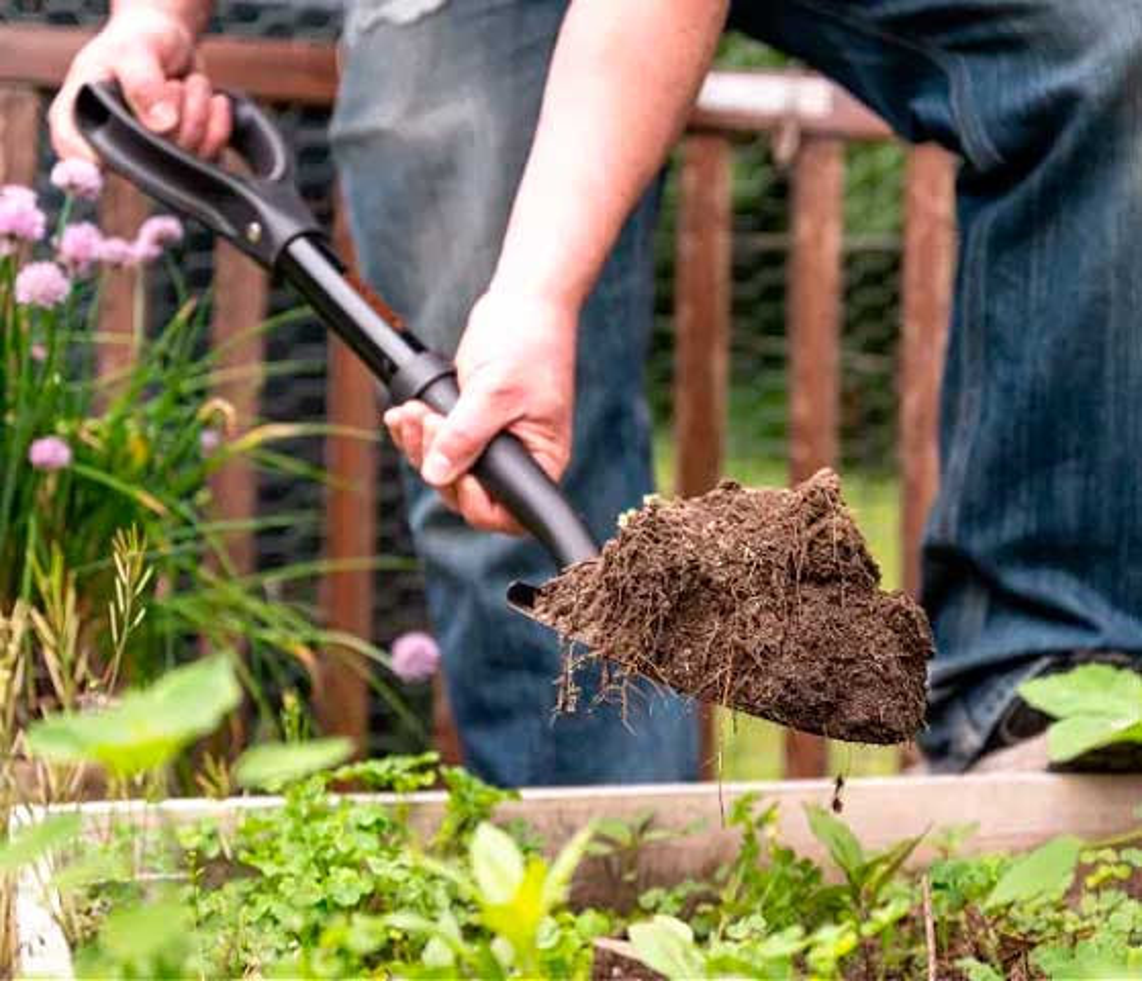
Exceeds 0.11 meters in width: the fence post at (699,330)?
no
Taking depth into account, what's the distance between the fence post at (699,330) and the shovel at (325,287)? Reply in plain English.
Measured point to point, the fence post at (699,330) and the shovel at (325,287) are 0.94 meters apart.
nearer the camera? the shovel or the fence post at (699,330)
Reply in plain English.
Of the shovel and the fence post at (699,330), the shallower in depth is the shovel.
